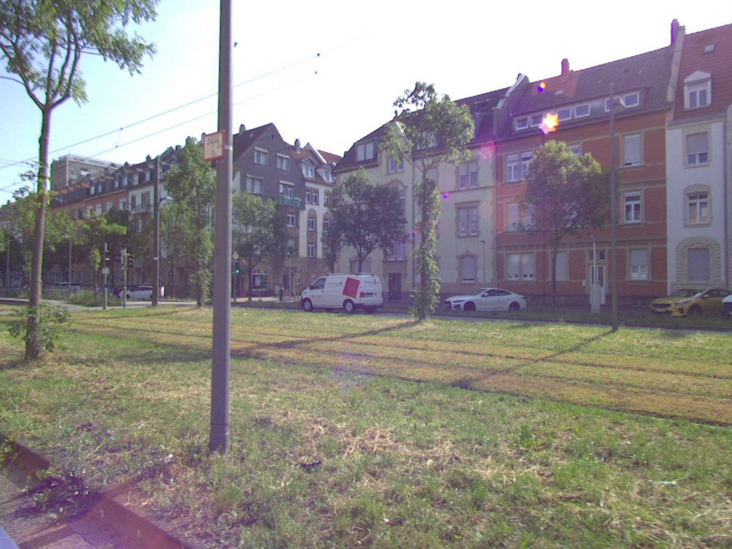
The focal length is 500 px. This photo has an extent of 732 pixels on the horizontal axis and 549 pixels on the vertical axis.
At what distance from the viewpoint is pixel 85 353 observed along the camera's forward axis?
967 cm

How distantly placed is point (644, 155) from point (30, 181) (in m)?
32.5

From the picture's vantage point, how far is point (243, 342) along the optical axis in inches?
469

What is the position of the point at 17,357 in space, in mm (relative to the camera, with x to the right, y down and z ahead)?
(-5658, 1321, 8184)

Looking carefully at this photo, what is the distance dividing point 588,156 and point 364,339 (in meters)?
17.7

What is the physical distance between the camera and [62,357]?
836 cm

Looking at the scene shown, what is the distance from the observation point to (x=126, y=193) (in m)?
74.4

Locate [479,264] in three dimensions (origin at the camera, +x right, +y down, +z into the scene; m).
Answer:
(8.57, -0.74, 37.55)

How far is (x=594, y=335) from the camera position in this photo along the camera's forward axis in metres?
11.8

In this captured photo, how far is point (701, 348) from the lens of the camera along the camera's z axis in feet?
32.7

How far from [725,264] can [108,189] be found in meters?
80.8

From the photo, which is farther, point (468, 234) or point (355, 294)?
point (468, 234)

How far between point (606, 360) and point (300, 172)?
59336 millimetres

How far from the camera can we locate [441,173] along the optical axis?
39732 mm

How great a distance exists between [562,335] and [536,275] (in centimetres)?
2361

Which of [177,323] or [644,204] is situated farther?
[644,204]

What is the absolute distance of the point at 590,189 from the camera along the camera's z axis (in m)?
23.3

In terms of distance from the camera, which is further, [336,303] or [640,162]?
[640,162]

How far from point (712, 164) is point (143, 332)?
101 ft

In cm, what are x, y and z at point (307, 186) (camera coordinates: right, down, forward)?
(-777, -1140, 6601)

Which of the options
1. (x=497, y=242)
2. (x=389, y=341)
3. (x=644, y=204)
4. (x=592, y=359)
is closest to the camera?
(x=592, y=359)

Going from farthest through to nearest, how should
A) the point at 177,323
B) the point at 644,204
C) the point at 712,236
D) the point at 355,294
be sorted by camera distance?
1. the point at 644,204
2. the point at 712,236
3. the point at 355,294
4. the point at 177,323

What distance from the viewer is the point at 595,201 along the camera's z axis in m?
23.1
